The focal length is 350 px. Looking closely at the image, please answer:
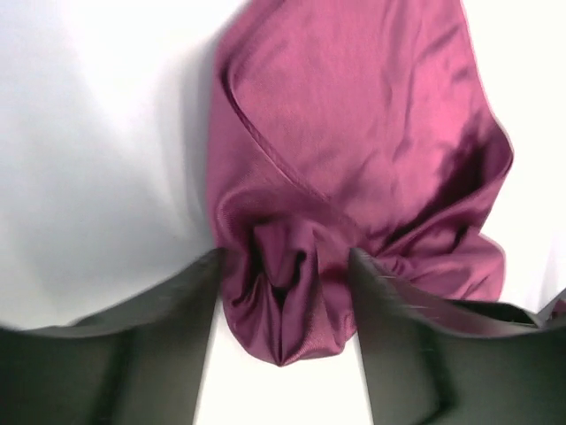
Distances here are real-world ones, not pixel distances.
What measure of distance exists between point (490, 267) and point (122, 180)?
0.687 feet

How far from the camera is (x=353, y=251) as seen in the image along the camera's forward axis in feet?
0.455

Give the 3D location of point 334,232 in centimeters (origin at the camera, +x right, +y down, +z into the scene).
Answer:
(2.3, 1.0, 15.9)

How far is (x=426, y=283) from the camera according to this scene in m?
0.198

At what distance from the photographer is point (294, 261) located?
13.7cm

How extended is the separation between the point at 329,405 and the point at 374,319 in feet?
0.480

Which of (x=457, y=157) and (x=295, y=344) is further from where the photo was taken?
(x=457, y=157)

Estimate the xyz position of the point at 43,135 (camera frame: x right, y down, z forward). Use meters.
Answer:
(-0.075, -0.024, 0.108)

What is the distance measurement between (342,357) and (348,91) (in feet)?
0.514

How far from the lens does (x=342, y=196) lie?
0.167 metres

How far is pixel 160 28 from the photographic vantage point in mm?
121

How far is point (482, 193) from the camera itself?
211 mm

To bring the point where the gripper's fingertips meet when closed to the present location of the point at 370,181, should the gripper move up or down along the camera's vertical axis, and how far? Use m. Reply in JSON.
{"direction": "up", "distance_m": 0.033}

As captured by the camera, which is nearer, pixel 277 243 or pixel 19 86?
pixel 19 86

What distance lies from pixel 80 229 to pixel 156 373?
2.67 inches

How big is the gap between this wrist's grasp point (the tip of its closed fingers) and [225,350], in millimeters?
56

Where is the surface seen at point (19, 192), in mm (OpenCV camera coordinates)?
(-83, -6, 107)

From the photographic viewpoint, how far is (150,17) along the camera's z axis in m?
0.119

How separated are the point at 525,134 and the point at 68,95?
1.115ft

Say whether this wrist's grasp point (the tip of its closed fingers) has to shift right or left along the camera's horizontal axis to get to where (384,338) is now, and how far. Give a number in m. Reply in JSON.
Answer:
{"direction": "right", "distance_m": 0.028}

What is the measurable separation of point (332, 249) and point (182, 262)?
6.5cm

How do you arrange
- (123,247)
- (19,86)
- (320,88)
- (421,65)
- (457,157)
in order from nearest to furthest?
(19,86)
(123,247)
(320,88)
(421,65)
(457,157)

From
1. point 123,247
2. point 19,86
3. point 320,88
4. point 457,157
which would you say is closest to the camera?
point 19,86

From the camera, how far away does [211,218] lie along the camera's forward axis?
0.138 metres

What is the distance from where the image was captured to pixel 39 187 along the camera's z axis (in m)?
0.110

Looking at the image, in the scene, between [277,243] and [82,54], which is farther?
[277,243]

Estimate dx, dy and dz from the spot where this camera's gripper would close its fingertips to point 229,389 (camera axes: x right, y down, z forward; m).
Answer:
(-0.025, 0.070, 0.019)
